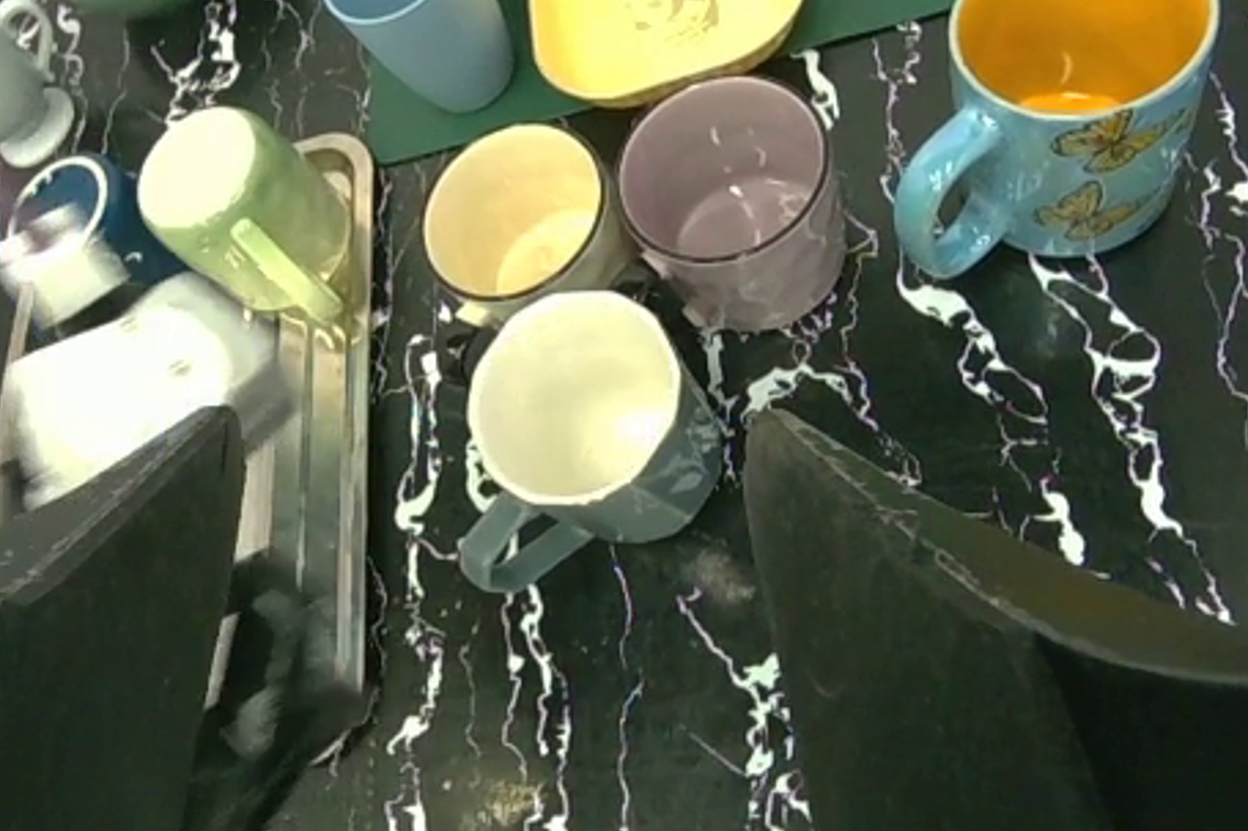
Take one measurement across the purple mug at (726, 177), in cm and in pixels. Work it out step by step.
Physical span ≈ 11.2 cm
Edge pixels: (696, 85), (776, 327)
Span in the image = sqrt((776 - 696)^2 + (327 - 85)^2) = 255 px
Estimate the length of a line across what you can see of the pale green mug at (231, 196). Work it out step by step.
Physical span ≈ 11.4 cm
Edge pixels: (160, 143), (333, 273)
Span in the image = sqrt((333 - 160)^2 + (273 - 143)^2) = 216 px
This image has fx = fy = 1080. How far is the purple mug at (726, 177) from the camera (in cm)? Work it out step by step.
Distance from the camera = focal length * physical span / span in the image = 1080 * 11.2 / 255 = 47.4 cm
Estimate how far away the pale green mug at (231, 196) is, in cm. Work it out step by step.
Distance from the camera = focal length * physical span / span in the image = 1080 * 11.4 / 216 = 57.0 cm
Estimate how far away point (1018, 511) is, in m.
0.424
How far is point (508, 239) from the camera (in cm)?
54.4
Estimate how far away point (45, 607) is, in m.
0.086
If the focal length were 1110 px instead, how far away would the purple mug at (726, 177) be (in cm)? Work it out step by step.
Distance from the camera = focal length * physical span / span in the image = 1110 * 11.2 / 255 = 48.8 cm
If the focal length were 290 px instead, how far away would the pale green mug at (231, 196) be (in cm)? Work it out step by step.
Distance from the camera = focal length * physical span / span in the image = 290 * 11.4 / 216 = 15.3 cm
